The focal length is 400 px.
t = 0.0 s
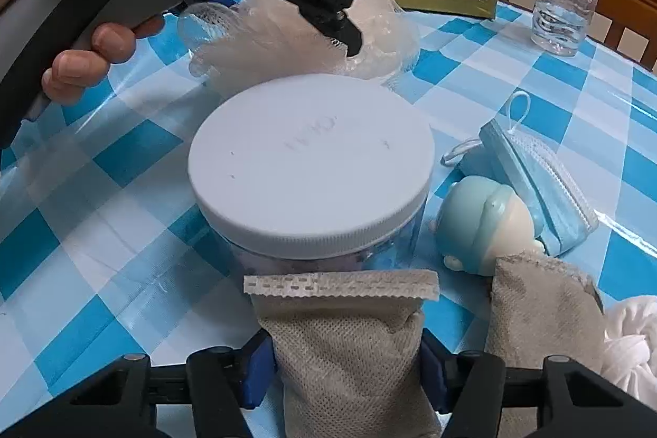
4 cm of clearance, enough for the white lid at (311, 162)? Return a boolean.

false

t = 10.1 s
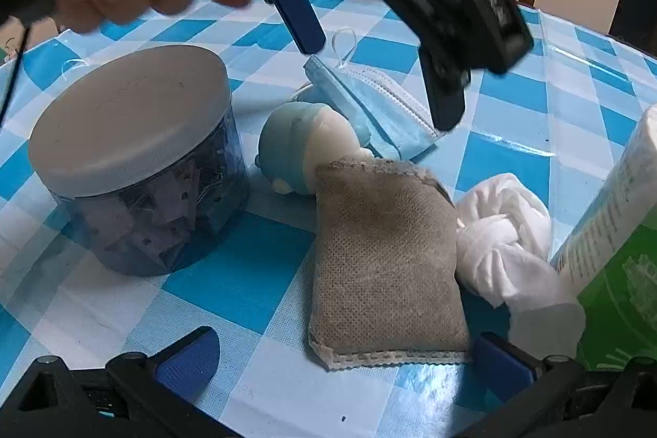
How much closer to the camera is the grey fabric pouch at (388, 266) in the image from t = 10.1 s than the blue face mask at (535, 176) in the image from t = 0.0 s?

4.6 cm

